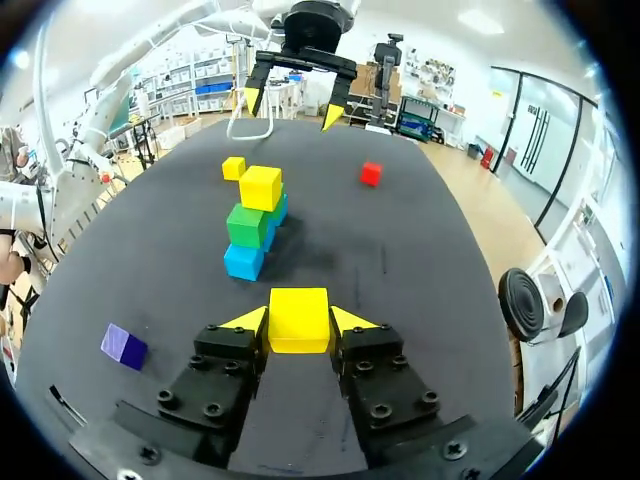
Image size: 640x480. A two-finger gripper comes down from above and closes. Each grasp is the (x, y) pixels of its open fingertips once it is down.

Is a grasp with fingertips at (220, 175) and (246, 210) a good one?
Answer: No

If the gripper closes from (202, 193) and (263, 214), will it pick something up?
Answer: No

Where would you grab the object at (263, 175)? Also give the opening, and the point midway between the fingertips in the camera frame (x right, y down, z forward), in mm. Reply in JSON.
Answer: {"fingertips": [[220, 200], [290, 224]], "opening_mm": 79, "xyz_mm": [-49, -19, 188]}

